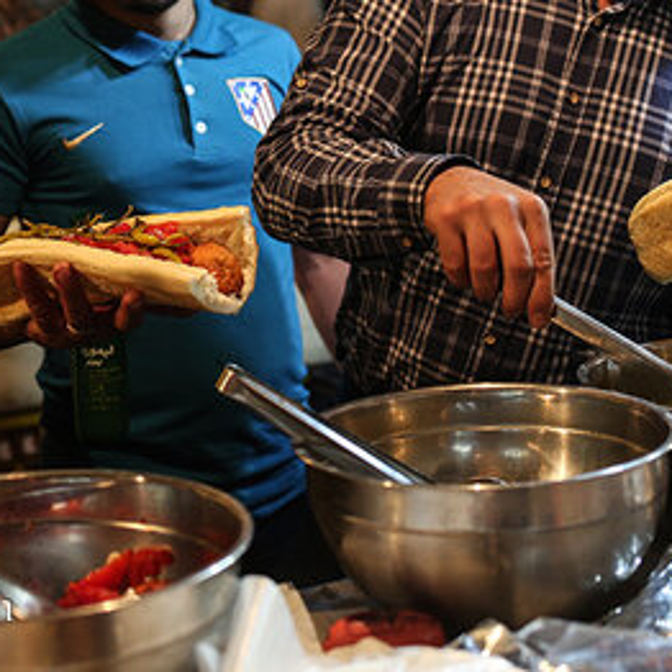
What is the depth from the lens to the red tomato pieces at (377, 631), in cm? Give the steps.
Opposite edges: (325, 635), (445, 630)
Actual span across the line of sight: about 14.7 cm
Span in pixels = sqrt((445 - 325)^2 + (635 - 630)^2) = 120 px
Focal length: about 1350 px
Distance = focal length * actual span / span in pixels = 1350 * 14.7 / 120 = 165.4 cm
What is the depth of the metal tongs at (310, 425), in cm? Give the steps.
Opposite edges: (222, 369), (418, 485)
Actual span across the line of sight: about 30.2 cm
Span in pixels = sqrt((418 - 222)^2 + (485 - 369)^2) = 228 px
Distance = focal length * actual span / span in pixels = 1350 * 30.2 / 228 = 178.8 cm
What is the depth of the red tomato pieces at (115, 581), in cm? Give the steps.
Opposite edges: (65, 587), (174, 562)
Actual span across the line of sight: about 13.8 cm
Span in pixels = sqrt((174 - 65)^2 + (587 - 562)^2) = 112 px
Distance = focal length * actual span / span in pixels = 1350 * 13.8 / 112 = 166.3 cm
